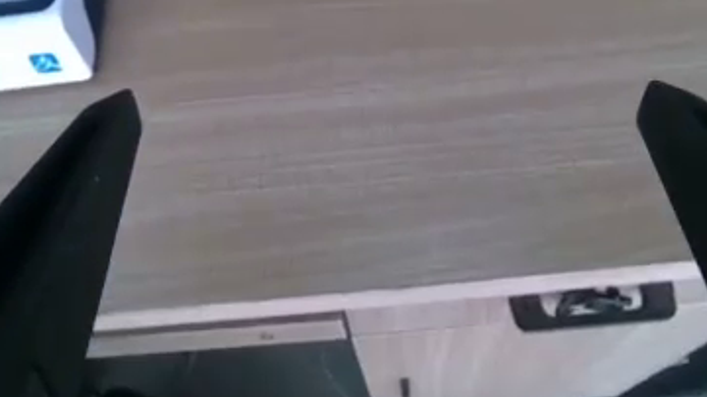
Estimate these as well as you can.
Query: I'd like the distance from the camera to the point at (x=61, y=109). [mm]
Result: Roughly 364 millimetres.
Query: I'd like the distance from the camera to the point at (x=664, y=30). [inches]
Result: I'd say 15.4 inches.
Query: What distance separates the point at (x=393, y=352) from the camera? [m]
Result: That's 0.526 metres.
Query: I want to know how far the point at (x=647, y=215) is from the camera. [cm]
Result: The point at (x=647, y=215) sits about 33.8 centimetres away.
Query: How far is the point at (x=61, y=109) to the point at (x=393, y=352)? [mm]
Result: My estimate is 312 millimetres.
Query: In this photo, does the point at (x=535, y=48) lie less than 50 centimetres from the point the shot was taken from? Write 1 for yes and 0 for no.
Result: 1
